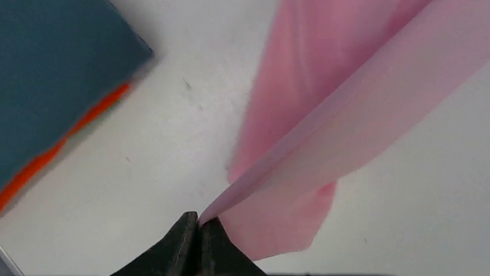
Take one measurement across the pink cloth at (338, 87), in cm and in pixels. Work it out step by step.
Actual size ≈ 15.0 cm
Edge pixels: (274, 25), (393, 141)
Size in the image = √((393 − 274)² + (141 − 25)²) = 166 px
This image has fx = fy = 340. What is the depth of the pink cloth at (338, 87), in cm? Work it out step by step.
Depth = focal length × actual size ÷ size in the image = 340 × 15.0 ÷ 166 = 30.7 cm
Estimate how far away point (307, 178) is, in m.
0.318
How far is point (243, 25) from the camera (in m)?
0.299
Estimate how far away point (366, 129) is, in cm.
30.6
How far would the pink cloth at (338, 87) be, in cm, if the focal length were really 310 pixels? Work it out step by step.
Depth = focal length × actual size ÷ size in the image = 310 × 15.0 ÷ 166 = 28.0 cm
